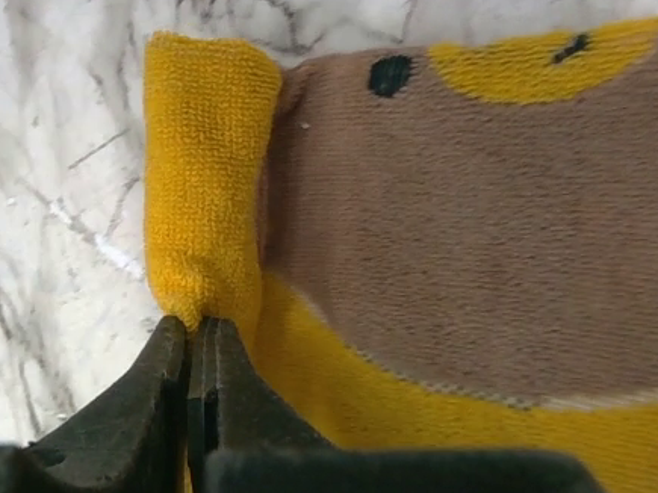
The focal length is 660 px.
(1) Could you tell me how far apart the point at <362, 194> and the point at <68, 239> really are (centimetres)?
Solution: About 12 cm.
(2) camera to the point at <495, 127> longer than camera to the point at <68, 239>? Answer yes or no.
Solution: no
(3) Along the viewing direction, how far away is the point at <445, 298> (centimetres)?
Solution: Its depth is about 15 cm.
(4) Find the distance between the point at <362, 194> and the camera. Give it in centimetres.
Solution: It's 16 cm away.
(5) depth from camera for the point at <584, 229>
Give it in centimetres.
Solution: 14 cm or so.
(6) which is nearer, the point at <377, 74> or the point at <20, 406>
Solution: The point at <377, 74>, by the look of it.
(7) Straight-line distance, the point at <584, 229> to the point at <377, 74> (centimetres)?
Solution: About 6 cm, straight-line.
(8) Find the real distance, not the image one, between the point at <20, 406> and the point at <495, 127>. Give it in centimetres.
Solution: Close to 20 cm.
